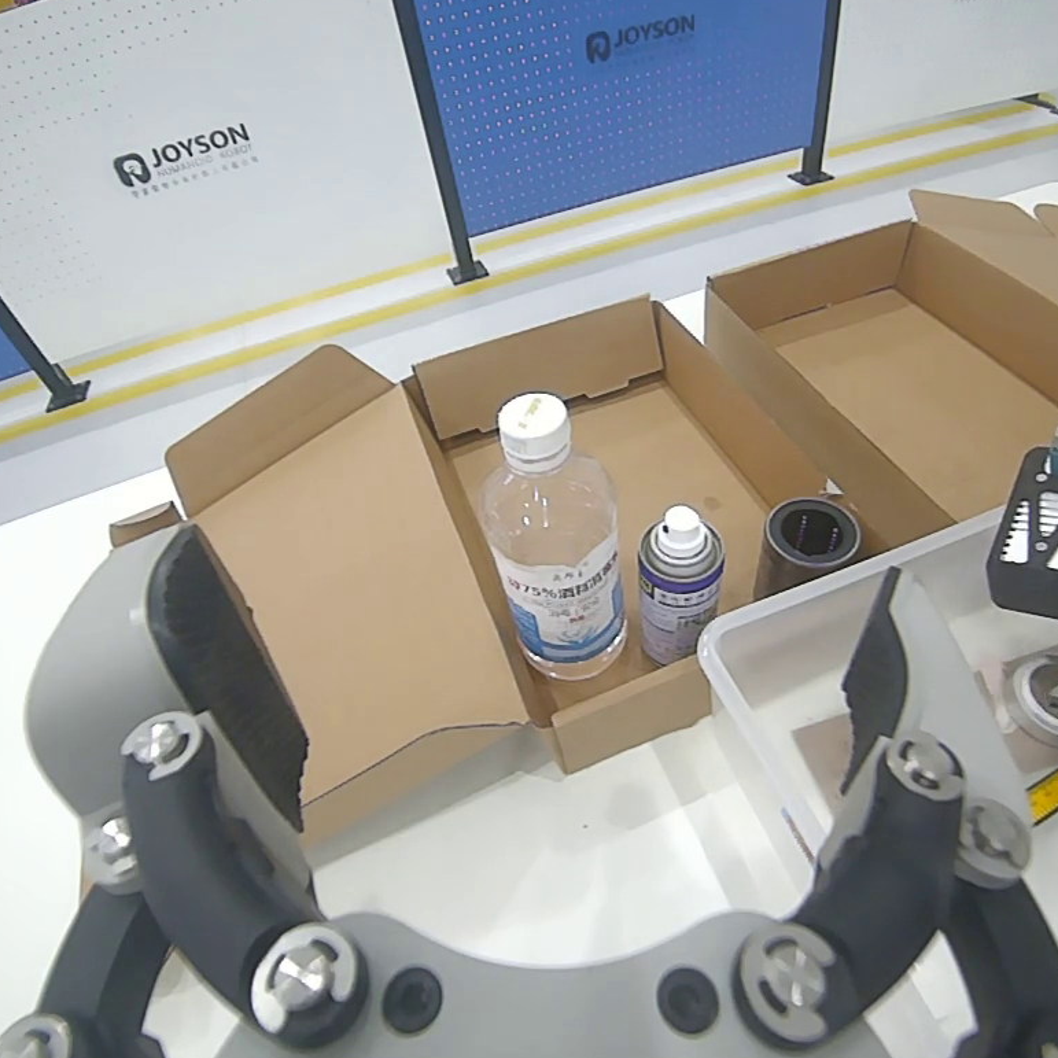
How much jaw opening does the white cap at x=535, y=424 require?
1.2 inches

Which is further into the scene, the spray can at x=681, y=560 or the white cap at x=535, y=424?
the spray can

